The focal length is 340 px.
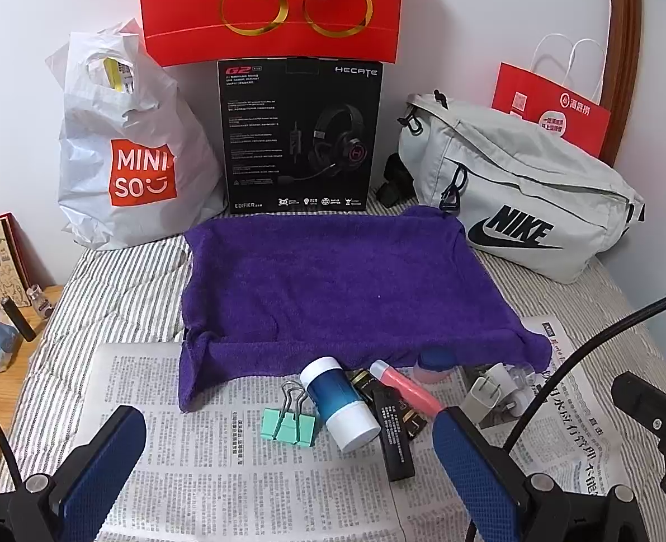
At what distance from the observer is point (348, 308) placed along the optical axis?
36.3 centimetres

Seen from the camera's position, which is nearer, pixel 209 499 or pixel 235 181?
pixel 209 499

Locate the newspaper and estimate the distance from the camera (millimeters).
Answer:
[240, 527], 186 millimeters

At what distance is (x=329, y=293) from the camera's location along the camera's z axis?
1.239 ft

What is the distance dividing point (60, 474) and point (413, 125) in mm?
540

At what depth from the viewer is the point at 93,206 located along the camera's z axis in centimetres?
36.3

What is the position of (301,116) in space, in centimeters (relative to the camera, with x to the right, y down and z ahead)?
(-3.7, -20.5, 41.9)

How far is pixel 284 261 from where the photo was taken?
41.3cm

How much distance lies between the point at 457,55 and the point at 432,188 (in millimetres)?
257

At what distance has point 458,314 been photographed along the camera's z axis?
37.1cm

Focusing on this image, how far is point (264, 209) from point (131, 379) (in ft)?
1.032

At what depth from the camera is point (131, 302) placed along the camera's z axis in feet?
1.138

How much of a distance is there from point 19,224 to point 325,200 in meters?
0.633

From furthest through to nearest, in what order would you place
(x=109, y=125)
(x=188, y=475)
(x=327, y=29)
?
(x=327, y=29) > (x=109, y=125) > (x=188, y=475)

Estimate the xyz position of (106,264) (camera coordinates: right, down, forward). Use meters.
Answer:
(-0.305, -0.017, 0.394)

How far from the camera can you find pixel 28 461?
180mm

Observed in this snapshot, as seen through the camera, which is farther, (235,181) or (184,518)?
(235,181)

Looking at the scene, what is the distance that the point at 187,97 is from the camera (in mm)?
409

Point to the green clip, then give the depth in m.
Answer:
(289, 424), 0.247 m
